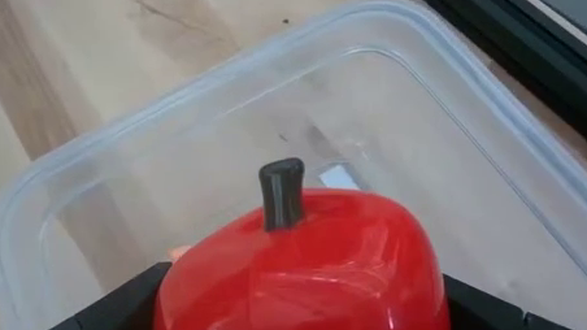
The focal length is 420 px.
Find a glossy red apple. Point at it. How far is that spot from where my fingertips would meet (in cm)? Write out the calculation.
Where the fingertips would meet: pixel (285, 276), depth ≈ 10.9 cm
Glossy red apple: pixel (301, 326), depth ≈ 6.2 cm
Ahead = object depth - fingertip depth = 6.2 - 10.9 = -4.7 cm
Right of the fingertips ≈ -0.2 cm
Down from the fingertips ≈ 0.0 cm
Total distance = √(ahead² + right² + down²) = √((-4.7)² + (-0.2)² + 0.0²) = 4.7 cm
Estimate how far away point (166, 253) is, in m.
0.198
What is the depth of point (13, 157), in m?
0.226
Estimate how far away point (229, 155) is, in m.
0.213
